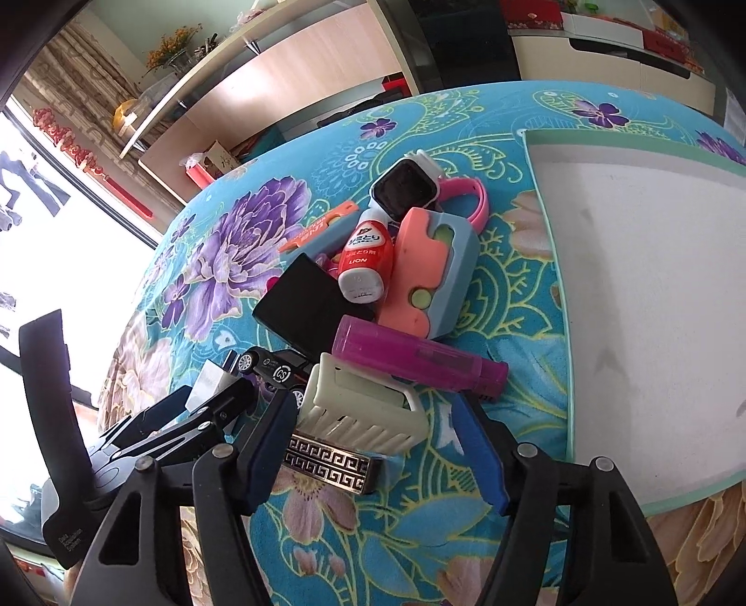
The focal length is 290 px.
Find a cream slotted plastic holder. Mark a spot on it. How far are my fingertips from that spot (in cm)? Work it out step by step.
Where the fingertips would meet: pixel (374, 399), depth ~ 12.9 cm
Cream slotted plastic holder: pixel (353, 407), depth ~ 10.3 cm
Ahead = object depth - fingertip depth = 10.3 - 12.9 = -2.6 cm
Right of the fingertips ~ -0.8 cm
Down from the fingertips ~ -0.4 cm
Total distance = sqrt(ahead**2 + right**2 + down**2) = sqrt((-2.6)**2 + (-0.8)**2 + (-0.4)**2) = 2.7 cm
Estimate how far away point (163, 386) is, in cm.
23.2
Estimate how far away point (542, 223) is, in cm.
14.9
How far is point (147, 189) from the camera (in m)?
1.011
